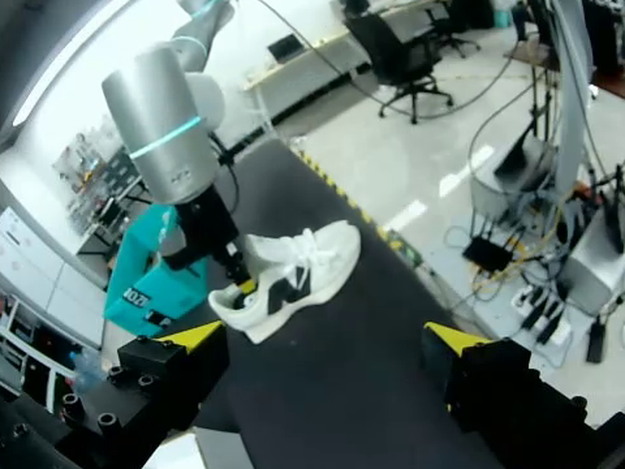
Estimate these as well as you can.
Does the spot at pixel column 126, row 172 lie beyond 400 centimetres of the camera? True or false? False
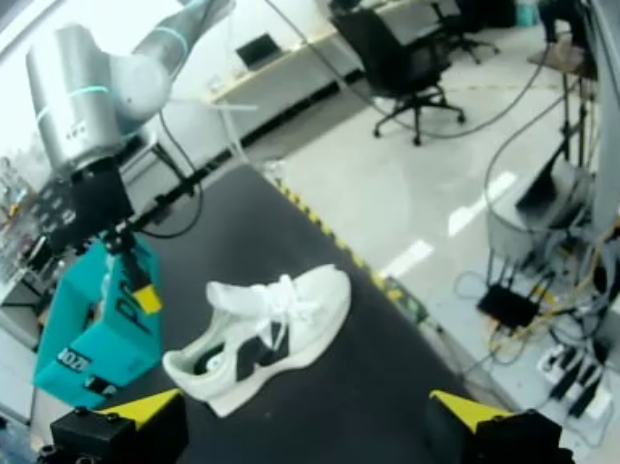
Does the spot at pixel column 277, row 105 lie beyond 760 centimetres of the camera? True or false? False
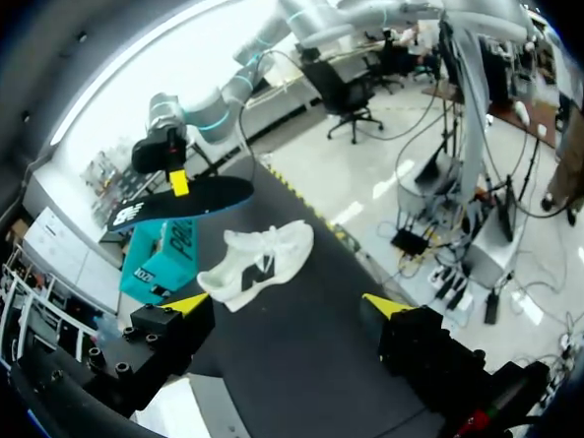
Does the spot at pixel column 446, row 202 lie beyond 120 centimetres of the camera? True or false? False
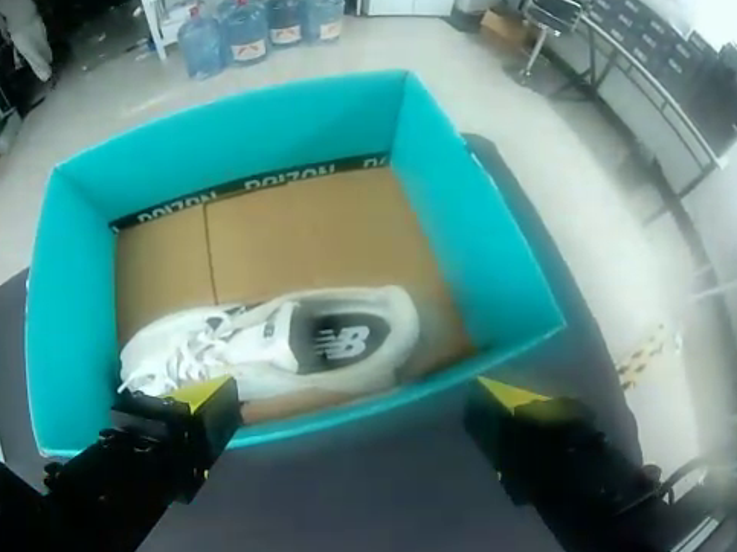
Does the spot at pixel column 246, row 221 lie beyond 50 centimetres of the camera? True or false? False
